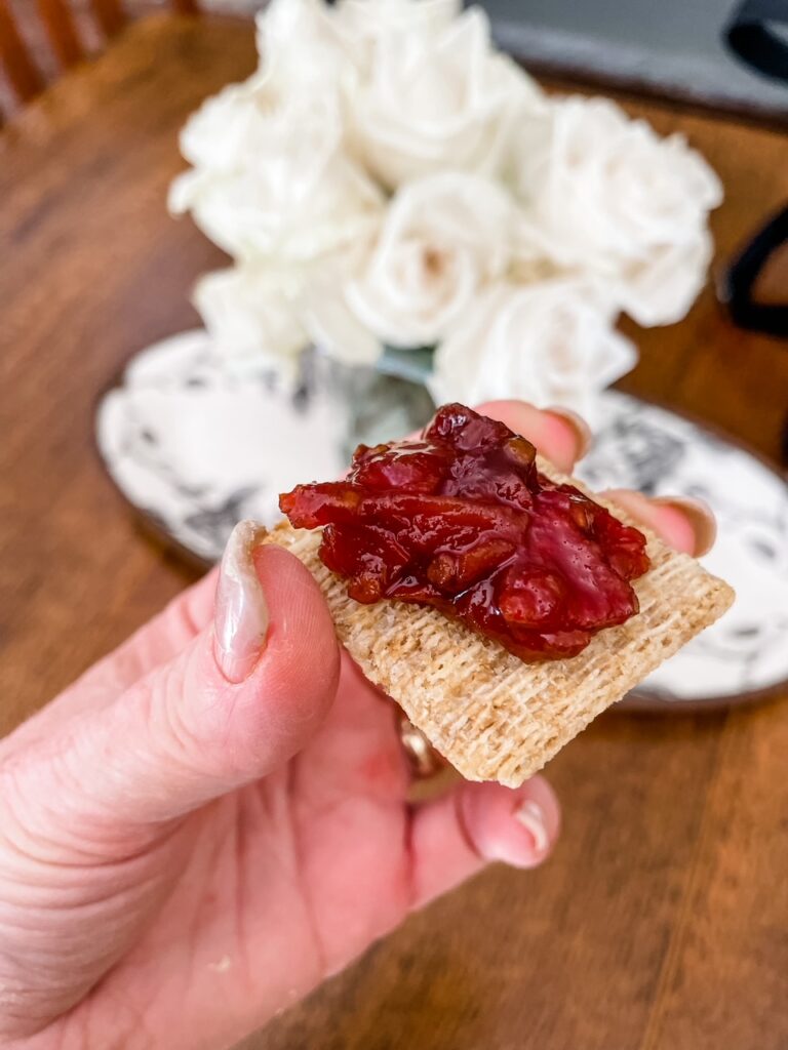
> Quick one: is the square cracker at (494, 681) under 0.02 meters wide?
A: No
B: Yes
A
> How long do you think the chunky jam piece at (475, 536) is?
A: 0.023 meters
B: 0.011 meters
C: 0.046 meters
C
